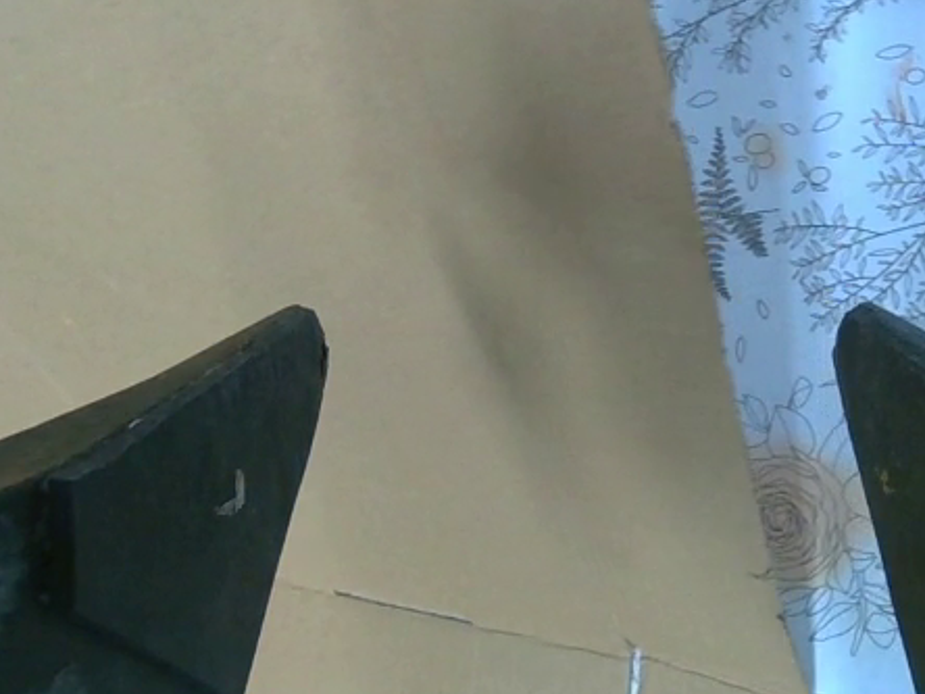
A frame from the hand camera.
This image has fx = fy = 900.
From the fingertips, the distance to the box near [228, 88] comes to 9 cm.
